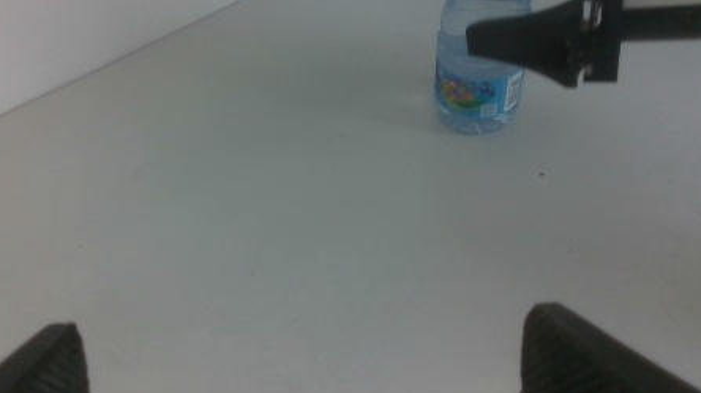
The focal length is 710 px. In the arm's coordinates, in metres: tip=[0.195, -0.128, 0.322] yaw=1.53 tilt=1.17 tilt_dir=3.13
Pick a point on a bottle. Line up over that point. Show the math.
Bottle: pixel (480, 81)
Spot straight below the gripper: below the picture
Error right in the picture ≈ 0.114 m
Error up in the picture ≈ 0.343 m
Picture right, in the arm's axes = (cos(yaw), sin(yaw)) = (cos(1.53), sin(1.53)) = (0.041, 0.999)
Picture up, in the arm's axes = (-sin(yaw), cos(yaw)) = (-0.999, 0.041)
Move = error right × picture right + error up × picture up = 0.114 × (0.041, 0.999) + 0.343 × (-0.999, 0.041) = (-0.338, 0.128) m
New position = tip + move = (0.195, -0.128) + (-0.338, 0.128) = (-0.143, 0.000) m
Distance to move = √((-0.338)² + 0.128²) = 0.361 m
Lined up before moving (within 0.02 m)? 0.361 ≥ 0.02, so no
